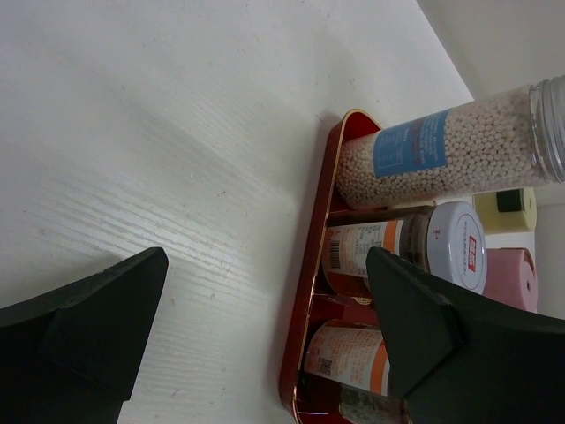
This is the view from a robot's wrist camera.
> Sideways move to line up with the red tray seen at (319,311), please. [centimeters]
Right 4 centimeters
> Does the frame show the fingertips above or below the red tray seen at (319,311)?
Above
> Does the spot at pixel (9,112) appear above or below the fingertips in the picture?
Above
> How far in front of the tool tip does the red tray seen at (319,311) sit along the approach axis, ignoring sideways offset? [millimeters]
~25 millimeters
